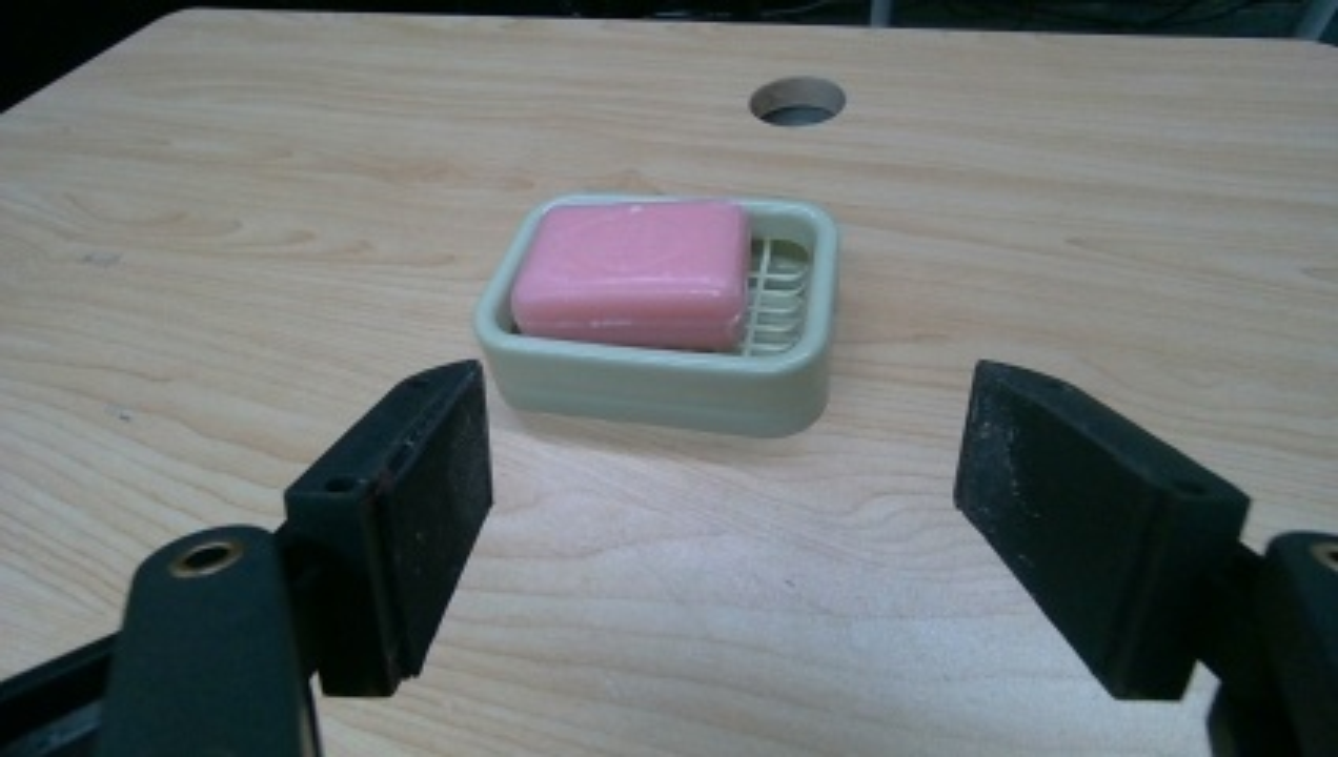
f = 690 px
length the pink soap please
Use a full sentence. Answer: The span of the pink soap along its longest direction is 7.6 centimeters.
